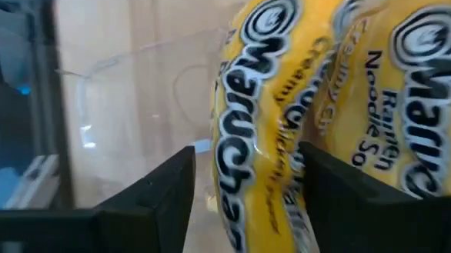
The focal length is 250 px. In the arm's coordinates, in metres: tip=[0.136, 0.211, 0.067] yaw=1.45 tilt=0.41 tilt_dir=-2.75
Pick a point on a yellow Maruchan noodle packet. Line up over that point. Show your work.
Yellow Maruchan noodle packet: at (289, 25)
Where the gripper would land: (244, 156)
Gap right in the image ≈ 0.017 m
Gap up in the image ≈ 0.048 m
Image right, in the arm's axes = (cos(yaw), sin(yaw)) = (cos(1.45), sin(1.45)) = (0.121, 0.993)
Image up, in the arm's axes = (-sin(yaw), cos(yaw)) = (-0.993, 0.121)
Move = gap right · image right + gap up · image up = 0.017 · (0.121, 0.993) + 0.048 · (-0.993, 0.121) = (-0.046, 0.023) m
Target = tip + move = (0.136, 0.211) + (-0.046, 0.023) = (0.090, 0.234) m
Distance to move = √((-0.046)² + 0.023²) = 0.051 m
Lined up before moving (within 0.02 m)? 0.051 ≥ 0.02, so no
